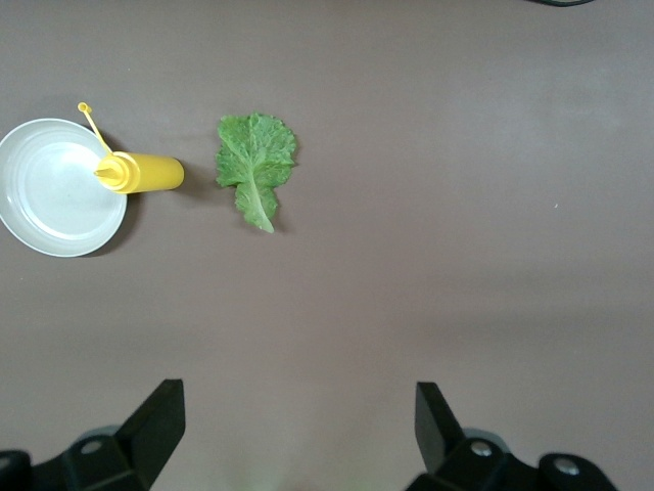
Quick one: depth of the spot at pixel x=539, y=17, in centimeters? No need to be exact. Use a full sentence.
From the viewpoint of this photo, the spot at pixel x=539, y=17 is 54 cm away.
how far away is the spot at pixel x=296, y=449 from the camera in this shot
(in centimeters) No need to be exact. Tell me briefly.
The spot at pixel x=296, y=449 sits 65 cm from the camera.
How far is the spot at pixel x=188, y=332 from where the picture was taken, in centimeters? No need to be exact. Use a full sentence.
From the viewpoint of this photo, the spot at pixel x=188, y=332 is 62 cm away.
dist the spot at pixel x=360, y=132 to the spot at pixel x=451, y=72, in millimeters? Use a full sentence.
Measured point to point, the spot at pixel x=360, y=132 and the spot at pixel x=451, y=72 are 151 mm apart.
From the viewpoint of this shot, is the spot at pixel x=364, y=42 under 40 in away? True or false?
True.
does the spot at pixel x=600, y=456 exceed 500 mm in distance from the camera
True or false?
True.
